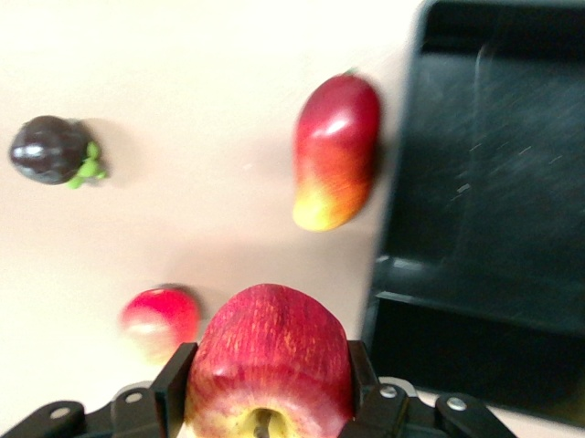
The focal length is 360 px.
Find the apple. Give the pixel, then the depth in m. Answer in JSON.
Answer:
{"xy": [269, 360], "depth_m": 0.118}

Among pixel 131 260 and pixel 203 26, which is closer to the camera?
pixel 203 26

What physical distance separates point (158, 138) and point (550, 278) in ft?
1.200

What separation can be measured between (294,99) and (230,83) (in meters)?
0.056

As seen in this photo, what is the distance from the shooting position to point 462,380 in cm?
25.4

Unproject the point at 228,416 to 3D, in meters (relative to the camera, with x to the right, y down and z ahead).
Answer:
(-0.023, 0.066, 0.121)

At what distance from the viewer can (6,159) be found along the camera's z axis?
0.379 m

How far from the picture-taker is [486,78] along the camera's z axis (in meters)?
0.252

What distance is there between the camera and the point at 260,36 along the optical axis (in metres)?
0.277

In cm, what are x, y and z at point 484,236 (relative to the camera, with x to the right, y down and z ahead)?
(15.8, 1.2, 29.4)

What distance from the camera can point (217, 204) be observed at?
341 mm

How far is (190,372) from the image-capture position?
0.429 ft

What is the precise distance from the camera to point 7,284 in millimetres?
454

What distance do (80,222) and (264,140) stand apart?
0.236 m

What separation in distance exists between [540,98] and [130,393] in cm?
30.1

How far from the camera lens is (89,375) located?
487mm

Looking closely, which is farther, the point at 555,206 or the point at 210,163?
the point at 210,163

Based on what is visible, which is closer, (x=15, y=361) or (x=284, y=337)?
(x=284, y=337)
